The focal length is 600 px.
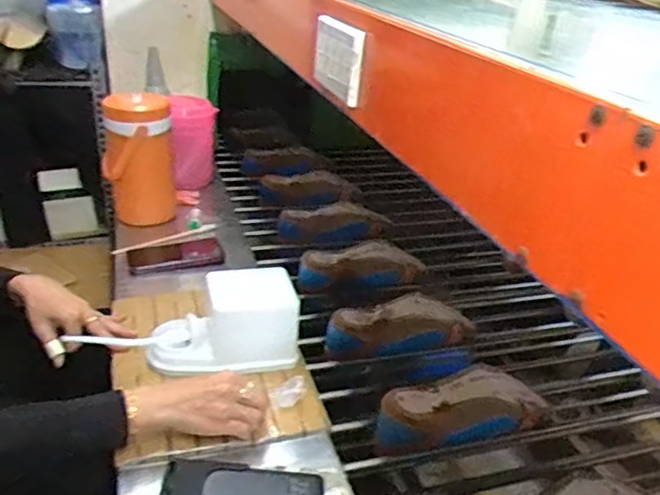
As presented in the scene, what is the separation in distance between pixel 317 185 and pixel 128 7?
0.567 m

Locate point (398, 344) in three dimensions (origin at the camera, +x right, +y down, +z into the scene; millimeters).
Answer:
(106, 150, 925)

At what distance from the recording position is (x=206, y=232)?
3.683 feet

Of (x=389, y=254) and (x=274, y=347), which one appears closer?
(x=274, y=347)

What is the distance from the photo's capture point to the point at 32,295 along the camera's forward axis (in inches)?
31.29

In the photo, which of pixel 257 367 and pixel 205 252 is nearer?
pixel 257 367

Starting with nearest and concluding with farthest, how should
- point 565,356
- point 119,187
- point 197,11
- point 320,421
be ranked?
point 320,421, point 565,356, point 119,187, point 197,11

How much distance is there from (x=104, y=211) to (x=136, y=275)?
20.39 inches

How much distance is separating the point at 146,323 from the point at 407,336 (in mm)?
405

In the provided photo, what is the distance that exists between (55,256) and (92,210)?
0.152 m

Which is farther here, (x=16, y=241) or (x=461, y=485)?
(x=16, y=241)

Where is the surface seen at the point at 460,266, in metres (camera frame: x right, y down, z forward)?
(0.274, 0.040, 1.263)

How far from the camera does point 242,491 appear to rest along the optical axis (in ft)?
1.879

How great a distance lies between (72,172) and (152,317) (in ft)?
1.963

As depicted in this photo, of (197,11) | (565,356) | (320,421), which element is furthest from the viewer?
(197,11)

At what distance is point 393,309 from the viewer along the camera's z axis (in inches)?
36.46

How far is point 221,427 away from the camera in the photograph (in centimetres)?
65.7

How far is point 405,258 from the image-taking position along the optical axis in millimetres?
1144

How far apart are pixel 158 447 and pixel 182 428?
37 millimetres

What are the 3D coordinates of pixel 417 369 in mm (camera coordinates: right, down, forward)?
(135, 190, 932)

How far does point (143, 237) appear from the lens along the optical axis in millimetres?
1052

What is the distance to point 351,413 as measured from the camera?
85.4 cm

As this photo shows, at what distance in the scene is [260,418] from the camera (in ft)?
2.275
